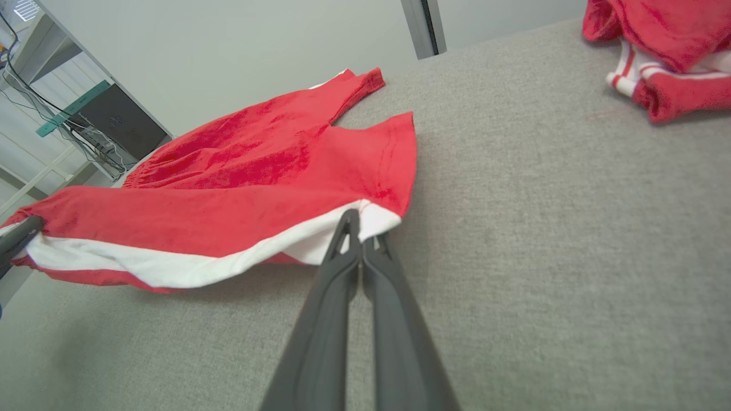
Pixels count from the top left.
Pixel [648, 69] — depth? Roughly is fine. It's roughly 6 inches from the lens.
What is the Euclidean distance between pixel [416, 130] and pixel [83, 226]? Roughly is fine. approx 10 inches
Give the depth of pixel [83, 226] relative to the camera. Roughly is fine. It's 7 inches away.
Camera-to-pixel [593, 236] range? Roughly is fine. The depth is 5 inches.
